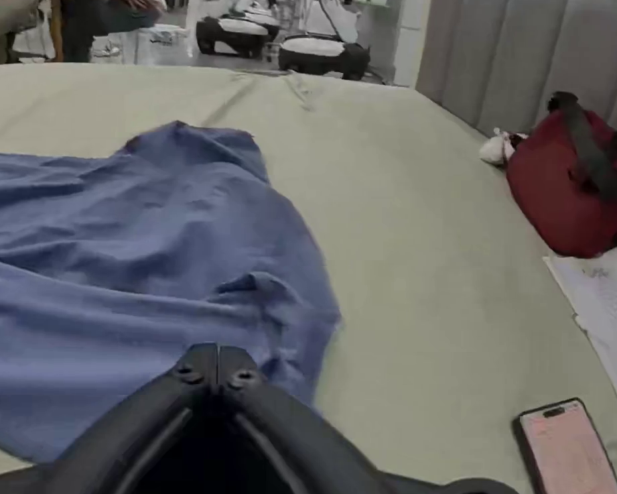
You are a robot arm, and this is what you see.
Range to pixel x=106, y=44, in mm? 1703 mm.
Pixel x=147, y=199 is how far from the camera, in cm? 34.5 cm.
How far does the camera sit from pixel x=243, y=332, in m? 0.247 m.
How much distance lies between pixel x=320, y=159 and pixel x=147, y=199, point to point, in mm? 256 mm.
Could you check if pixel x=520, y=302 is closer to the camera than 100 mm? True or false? False.
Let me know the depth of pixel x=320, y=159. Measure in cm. 51.7 cm.
